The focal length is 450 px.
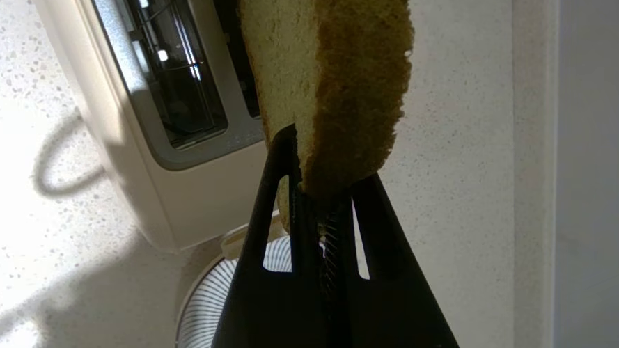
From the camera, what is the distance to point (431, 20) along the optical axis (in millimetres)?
487

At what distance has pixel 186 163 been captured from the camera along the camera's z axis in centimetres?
20.0

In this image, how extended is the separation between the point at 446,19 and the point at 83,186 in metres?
0.401

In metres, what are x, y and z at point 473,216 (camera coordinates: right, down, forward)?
(0.196, 0.051, 0.562)

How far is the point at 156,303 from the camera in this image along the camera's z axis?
37.1cm

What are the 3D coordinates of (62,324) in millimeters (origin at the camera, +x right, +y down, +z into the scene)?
(-195, 119, 340)

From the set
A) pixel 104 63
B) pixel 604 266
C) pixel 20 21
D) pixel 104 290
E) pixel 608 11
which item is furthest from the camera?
pixel 604 266

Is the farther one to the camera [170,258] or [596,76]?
[596,76]

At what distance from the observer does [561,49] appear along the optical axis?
520mm

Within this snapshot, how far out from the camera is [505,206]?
0.588m

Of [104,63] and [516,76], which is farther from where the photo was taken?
[516,76]

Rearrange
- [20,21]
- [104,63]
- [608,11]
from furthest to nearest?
[608,11]
[20,21]
[104,63]

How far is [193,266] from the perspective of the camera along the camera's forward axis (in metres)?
0.381

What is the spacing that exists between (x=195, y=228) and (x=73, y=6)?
109mm

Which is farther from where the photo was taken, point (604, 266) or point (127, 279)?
point (604, 266)

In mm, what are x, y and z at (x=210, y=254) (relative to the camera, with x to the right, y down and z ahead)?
(-86, 70, 386)

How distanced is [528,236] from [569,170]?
0.099 meters

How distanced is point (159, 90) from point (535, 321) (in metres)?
0.605

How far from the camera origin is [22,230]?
31.3 centimetres

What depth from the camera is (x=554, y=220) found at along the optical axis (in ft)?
1.894

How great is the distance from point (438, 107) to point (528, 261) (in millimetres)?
248

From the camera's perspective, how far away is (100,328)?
13.94 inches

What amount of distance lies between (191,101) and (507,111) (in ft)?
1.535
